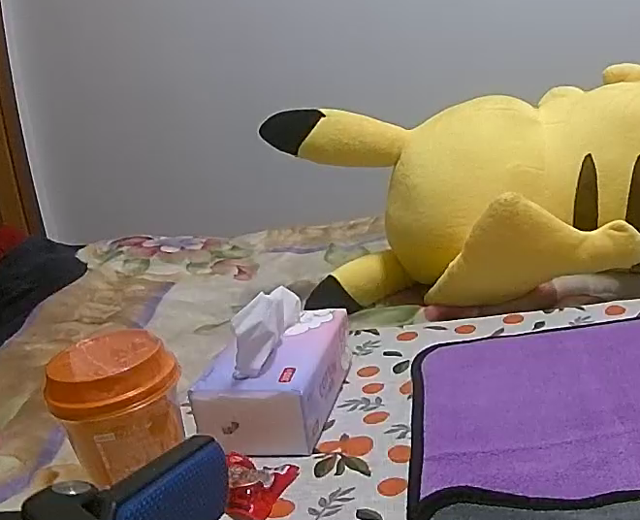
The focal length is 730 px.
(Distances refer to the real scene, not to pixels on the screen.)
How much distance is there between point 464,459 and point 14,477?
384 millimetres

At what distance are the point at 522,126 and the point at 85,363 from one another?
57.7 cm

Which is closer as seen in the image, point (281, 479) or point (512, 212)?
point (281, 479)

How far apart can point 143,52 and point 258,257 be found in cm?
108.0

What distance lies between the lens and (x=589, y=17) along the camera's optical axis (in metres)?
1.705

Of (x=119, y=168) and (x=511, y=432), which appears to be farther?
(x=119, y=168)

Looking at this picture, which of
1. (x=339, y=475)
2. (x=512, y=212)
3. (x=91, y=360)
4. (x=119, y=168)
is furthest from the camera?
(x=119, y=168)

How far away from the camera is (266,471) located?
495 mm

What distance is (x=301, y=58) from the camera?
1867 millimetres

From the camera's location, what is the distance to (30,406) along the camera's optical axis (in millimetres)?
681

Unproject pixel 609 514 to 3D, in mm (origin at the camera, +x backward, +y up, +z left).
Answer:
(-367, -145, -159)

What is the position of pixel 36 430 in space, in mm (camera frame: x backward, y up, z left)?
(-643, -157, 277)

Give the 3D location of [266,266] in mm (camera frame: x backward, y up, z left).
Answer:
(-1073, -9, 80)

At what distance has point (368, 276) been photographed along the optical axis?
867 mm

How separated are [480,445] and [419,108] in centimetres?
147.4

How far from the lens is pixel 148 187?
205.2 centimetres

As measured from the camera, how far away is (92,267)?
1.096 meters

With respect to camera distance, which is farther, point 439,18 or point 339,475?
point 439,18

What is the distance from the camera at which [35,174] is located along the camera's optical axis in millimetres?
2100

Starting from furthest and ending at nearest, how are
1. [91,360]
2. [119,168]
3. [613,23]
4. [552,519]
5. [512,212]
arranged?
[119,168] > [613,23] > [512,212] > [91,360] > [552,519]

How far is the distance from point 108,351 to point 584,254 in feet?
1.639

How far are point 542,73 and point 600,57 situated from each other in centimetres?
16.1

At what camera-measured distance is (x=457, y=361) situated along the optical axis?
632 mm
